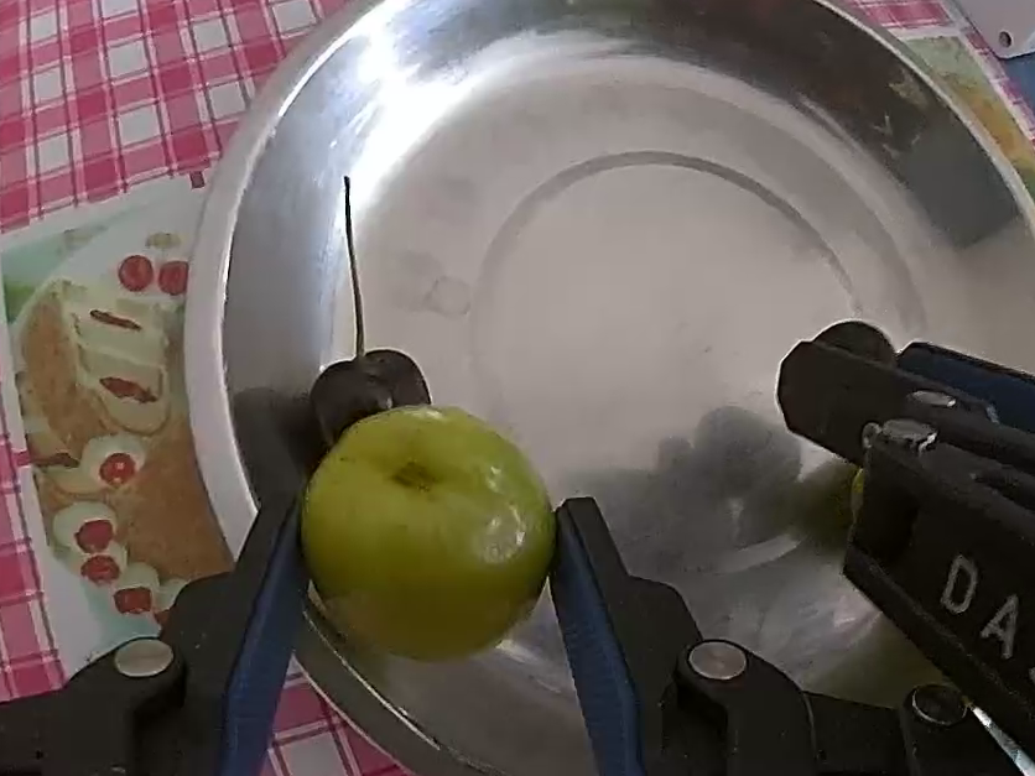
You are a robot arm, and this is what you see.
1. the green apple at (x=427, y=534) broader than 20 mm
Yes
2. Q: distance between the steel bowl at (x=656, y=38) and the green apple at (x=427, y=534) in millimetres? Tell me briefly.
Around 172 mm.
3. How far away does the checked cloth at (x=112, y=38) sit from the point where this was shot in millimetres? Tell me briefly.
208 mm, roughly.
